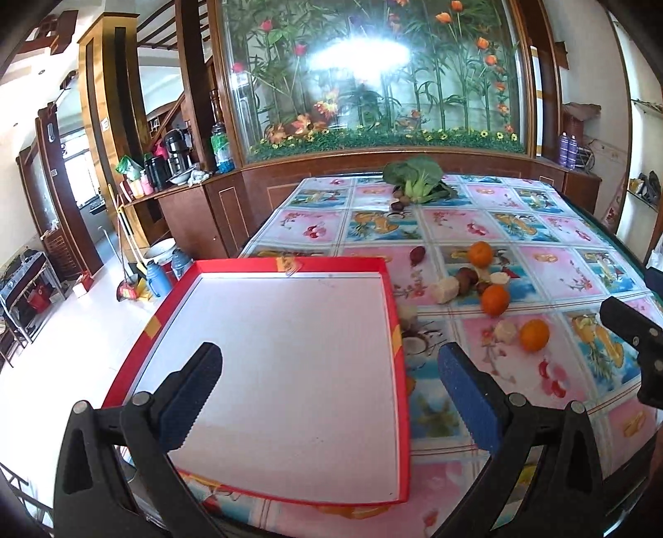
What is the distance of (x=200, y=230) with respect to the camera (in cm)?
144.9

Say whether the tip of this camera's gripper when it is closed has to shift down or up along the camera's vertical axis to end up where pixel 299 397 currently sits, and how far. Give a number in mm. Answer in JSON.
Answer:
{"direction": "down", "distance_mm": 66}

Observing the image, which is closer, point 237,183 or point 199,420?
point 199,420

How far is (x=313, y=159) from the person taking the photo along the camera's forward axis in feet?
4.19

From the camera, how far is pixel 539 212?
0.43m

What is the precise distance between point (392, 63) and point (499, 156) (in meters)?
0.79

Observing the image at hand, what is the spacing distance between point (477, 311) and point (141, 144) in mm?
2300

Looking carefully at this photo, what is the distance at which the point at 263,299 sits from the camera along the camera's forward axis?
0.961ft

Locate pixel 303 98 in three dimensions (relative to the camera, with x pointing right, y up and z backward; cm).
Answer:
(-13.7, 94.9, -114.8)

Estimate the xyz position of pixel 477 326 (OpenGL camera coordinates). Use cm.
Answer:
(15.4, -5.5, -22.7)

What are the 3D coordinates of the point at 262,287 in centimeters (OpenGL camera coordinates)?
(-8.2, -1.8, -30.9)

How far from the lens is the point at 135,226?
156.0 cm

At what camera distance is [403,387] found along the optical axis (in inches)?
6.46

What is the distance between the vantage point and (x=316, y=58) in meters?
1.00

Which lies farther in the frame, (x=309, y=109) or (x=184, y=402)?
(x=309, y=109)

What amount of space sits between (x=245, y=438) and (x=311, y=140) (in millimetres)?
1406

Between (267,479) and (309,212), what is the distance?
464mm

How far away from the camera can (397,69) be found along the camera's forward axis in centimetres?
99.8

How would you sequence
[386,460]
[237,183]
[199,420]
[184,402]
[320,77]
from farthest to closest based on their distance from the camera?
[237,183], [320,77], [199,420], [386,460], [184,402]

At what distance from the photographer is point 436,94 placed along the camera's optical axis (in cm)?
105.2

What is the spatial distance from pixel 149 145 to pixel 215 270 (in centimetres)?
200.3

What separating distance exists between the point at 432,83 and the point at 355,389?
4.924 ft

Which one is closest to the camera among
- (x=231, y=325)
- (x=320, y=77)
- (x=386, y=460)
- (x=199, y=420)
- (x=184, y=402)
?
(x=184, y=402)

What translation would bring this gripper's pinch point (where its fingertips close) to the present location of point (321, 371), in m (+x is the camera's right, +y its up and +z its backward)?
(-0.006, -0.050, -0.078)

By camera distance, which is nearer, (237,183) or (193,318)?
(193,318)

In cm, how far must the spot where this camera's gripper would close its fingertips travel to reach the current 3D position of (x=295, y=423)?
9.3

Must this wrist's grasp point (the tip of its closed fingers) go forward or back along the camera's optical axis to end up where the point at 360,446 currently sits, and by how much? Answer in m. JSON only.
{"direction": "forward", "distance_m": 0.020}
